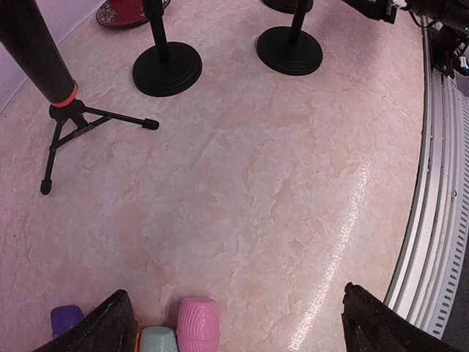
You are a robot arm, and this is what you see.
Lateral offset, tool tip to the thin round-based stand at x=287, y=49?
Right 8 centimeters
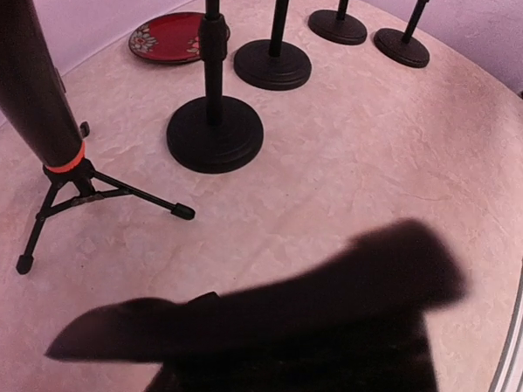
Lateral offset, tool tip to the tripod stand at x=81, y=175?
Left 14 centimeters
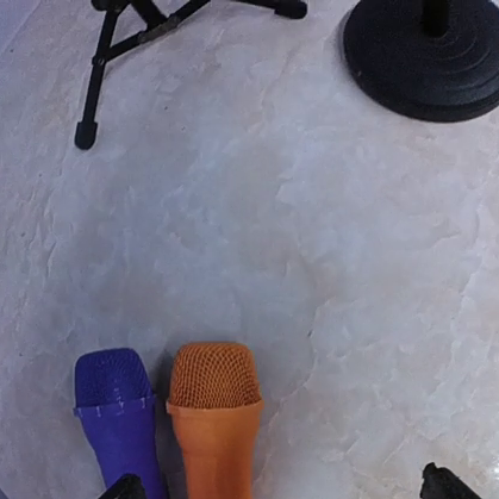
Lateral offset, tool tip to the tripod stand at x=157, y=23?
Left 9 centimeters
